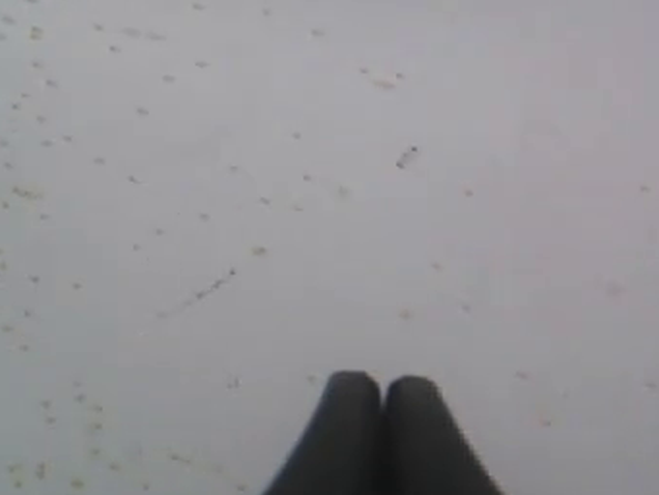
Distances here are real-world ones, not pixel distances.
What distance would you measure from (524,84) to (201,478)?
13.8 centimetres

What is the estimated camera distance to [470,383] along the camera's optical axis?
0.250 metres

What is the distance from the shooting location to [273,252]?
0.851 feet

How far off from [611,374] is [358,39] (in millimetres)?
116

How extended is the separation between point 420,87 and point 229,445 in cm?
11.1

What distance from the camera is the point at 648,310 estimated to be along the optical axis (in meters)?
0.252

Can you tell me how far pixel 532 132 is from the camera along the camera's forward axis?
0.863 feet

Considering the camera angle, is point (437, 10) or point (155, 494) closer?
point (155, 494)

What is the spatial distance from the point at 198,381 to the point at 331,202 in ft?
0.196

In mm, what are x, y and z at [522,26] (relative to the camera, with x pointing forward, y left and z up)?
(269, -55, 63)

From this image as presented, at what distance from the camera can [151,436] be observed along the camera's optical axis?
0.251 metres

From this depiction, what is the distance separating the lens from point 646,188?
258 mm

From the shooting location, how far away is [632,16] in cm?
26.8

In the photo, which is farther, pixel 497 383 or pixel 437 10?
pixel 437 10

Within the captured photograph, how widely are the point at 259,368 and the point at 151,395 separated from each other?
0.094 feet

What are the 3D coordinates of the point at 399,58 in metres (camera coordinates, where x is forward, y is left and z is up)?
(0.269, -0.020, 0.054)

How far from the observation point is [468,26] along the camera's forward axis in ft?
0.886

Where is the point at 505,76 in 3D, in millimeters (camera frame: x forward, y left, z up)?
(267, -50, 48)

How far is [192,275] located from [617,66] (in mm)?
132

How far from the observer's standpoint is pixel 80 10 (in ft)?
0.906
